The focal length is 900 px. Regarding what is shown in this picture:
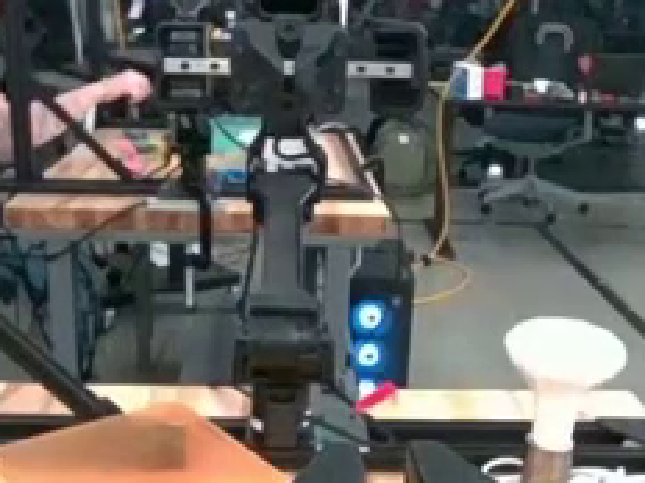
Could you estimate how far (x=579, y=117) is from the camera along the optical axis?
4.701 m

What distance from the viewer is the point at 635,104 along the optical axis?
14.823 feet

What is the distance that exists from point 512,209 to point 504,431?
4.324 m

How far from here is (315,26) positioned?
1.982 ft

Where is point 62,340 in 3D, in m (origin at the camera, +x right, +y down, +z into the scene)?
(-0.550, 0.210, 1.898)

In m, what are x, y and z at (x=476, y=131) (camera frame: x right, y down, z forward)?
(0.793, -0.555, 4.792)

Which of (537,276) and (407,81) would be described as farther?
(537,276)

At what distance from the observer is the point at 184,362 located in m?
2.765

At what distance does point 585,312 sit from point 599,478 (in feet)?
10.131

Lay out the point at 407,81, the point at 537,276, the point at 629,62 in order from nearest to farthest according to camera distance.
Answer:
1. the point at 407,81
2. the point at 537,276
3. the point at 629,62

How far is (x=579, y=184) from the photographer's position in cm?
504.7

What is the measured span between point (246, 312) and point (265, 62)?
0.898ft

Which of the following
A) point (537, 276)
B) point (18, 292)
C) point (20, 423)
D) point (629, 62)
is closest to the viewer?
point (20, 423)

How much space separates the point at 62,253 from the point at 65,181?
0.153m

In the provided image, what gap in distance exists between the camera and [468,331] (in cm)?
346.4

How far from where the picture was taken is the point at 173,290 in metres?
3.088

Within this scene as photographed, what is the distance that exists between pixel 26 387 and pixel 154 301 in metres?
2.171

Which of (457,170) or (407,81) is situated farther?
(457,170)

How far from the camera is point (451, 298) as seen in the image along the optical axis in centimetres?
381.0

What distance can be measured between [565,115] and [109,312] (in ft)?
8.483

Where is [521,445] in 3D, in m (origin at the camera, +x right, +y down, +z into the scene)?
(0.190, 0.196, 0.857)

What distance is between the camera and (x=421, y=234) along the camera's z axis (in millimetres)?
4562
